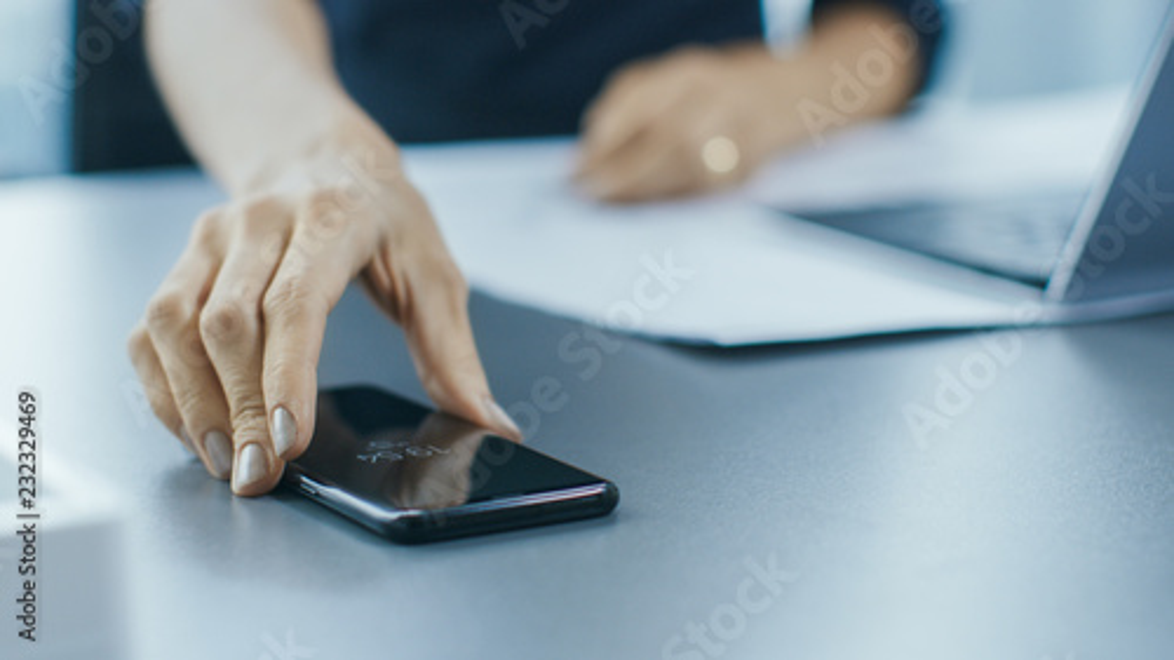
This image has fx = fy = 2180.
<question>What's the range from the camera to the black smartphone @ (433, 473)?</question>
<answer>Roughly 0.666 m</answer>
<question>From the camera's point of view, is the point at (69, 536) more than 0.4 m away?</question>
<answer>Yes</answer>
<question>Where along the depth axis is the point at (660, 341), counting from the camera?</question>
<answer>Roughly 0.855 m</answer>
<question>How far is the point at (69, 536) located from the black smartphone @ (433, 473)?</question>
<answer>Roughly 0.110 m</answer>
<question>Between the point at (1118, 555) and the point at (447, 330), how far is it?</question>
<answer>Roughly 0.254 m</answer>
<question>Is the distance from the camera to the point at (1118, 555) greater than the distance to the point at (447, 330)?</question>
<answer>No</answer>
